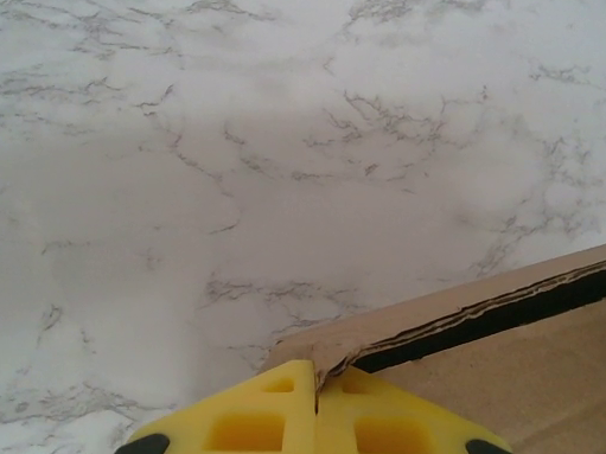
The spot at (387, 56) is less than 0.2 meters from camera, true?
no
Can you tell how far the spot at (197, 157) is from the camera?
approximately 29.7 centimeters
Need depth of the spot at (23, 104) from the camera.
approximately 26.9 centimeters
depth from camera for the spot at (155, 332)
approximately 25.7 centimeters
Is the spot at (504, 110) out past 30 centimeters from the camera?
yes
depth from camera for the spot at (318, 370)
approximately 8.3 centimeters
